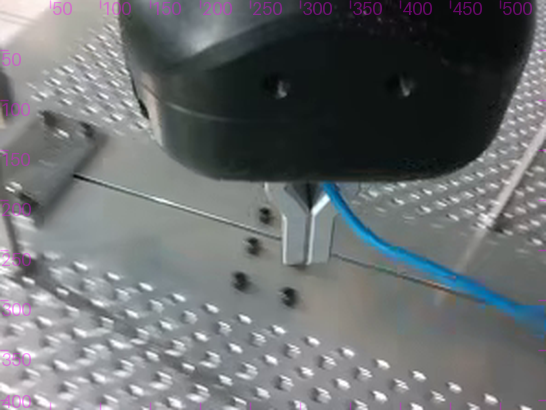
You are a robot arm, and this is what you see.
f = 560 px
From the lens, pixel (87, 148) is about 0.392 metres away.
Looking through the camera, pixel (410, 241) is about 0.387 metres away.
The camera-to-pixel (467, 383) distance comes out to 0.314 metres.
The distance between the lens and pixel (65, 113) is 0.422 metres.
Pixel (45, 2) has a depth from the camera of 1.673 metres.
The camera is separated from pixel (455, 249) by 0.390 metres.
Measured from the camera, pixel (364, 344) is 0.321 metres away.
